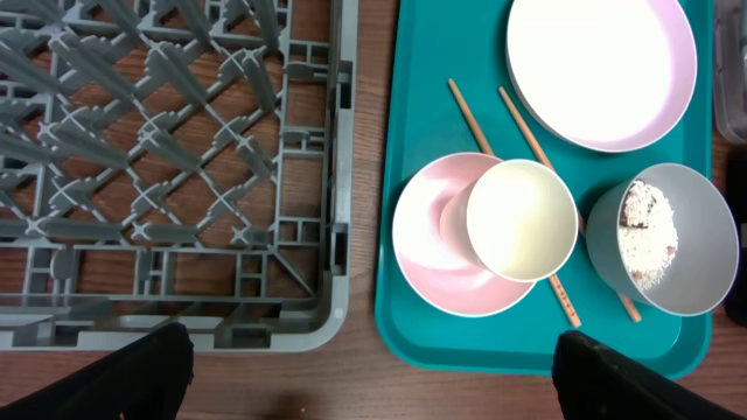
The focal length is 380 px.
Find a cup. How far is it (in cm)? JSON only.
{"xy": [522, 219], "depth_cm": 24.9}
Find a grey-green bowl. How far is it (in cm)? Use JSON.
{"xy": [665, 251], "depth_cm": 33.5}
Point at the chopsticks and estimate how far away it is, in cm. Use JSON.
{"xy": [468, 117], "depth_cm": 32.7}
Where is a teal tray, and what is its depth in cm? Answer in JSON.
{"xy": [420, 140], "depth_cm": 32.4}
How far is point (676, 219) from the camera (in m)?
0.34
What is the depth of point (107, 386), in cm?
6.6
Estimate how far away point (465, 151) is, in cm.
32.9
